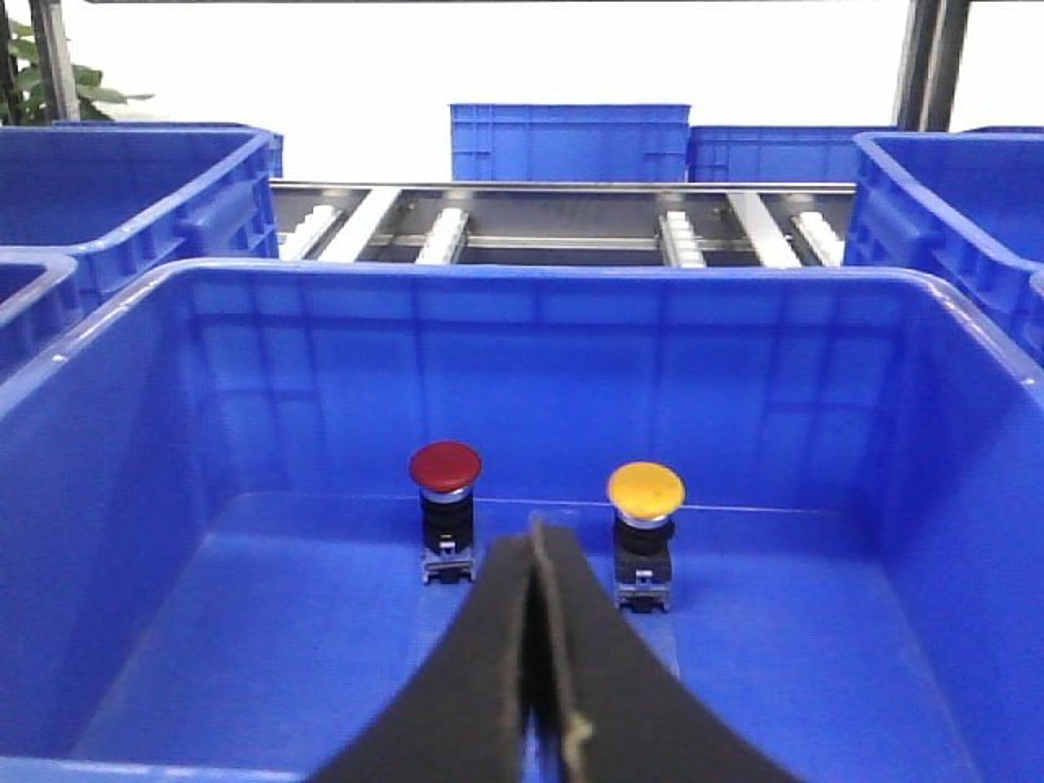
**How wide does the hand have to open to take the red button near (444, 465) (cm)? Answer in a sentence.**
The width across the red button near (444, 465) works out to 3.7 centimetres.

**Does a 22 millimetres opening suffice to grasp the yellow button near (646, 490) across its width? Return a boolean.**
False

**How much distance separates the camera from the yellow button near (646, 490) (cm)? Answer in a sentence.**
Measured from the camera, the yellow button near (646, 490) is 41.0 centimetres away.

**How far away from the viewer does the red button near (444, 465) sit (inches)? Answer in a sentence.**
The red button near (444, 465) has a depth from the camera of 16.9 inches.

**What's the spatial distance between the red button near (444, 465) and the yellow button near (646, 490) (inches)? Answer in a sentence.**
The segment joining the red button near (444, 465) and the yellow button near (646, 490) has a length of 4.2 inches.

